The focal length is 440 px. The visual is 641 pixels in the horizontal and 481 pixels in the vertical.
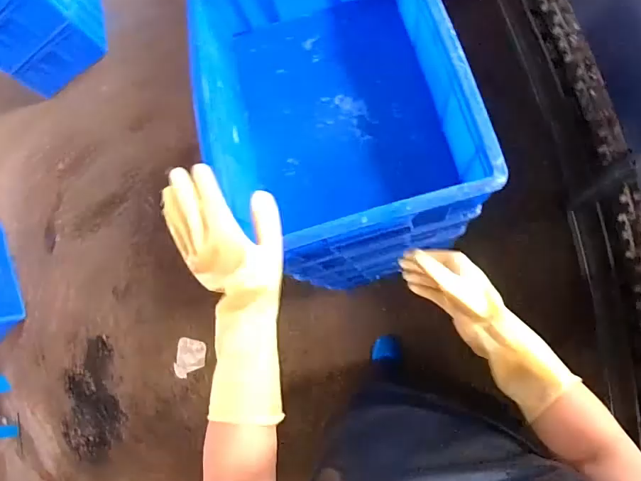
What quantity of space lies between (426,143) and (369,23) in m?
0.268

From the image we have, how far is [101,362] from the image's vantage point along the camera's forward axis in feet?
5.168

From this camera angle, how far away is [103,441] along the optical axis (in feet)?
5.055

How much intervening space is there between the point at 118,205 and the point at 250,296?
1392 millimetres

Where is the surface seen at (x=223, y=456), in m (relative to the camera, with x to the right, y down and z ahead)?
(-0.110, 0.226, 0.422)

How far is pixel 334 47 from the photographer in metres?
0.753

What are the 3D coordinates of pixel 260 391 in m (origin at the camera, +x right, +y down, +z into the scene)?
(-0.068, 0.160, 0.454)

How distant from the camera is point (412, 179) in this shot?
0.697 meters

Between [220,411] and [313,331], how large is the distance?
1.051m

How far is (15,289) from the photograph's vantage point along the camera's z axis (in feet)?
5.824

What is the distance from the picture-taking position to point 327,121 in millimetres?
730

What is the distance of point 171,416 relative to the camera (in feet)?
4.855

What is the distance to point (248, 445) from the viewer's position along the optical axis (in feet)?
1.412

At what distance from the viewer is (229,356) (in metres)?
0.460

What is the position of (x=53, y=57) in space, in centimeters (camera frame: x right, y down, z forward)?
(-125.3, -82.0, 161.2)
